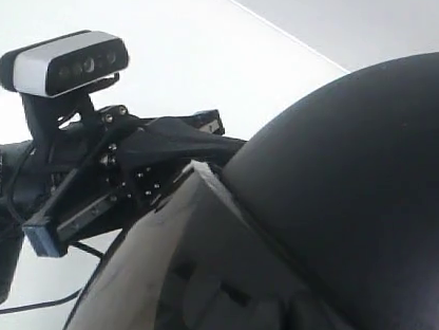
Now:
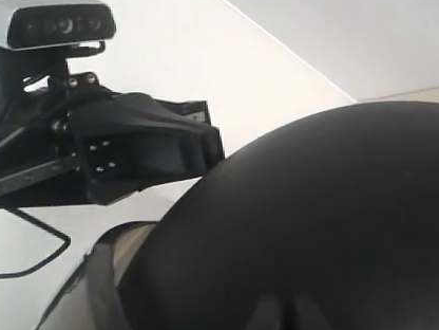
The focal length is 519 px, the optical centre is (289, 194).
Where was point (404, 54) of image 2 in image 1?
[426, 35]
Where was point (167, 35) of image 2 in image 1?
[190, 44]
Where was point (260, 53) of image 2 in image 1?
[281, 52]
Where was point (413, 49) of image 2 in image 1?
[434, 28]
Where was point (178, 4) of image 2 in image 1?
[198, 13]
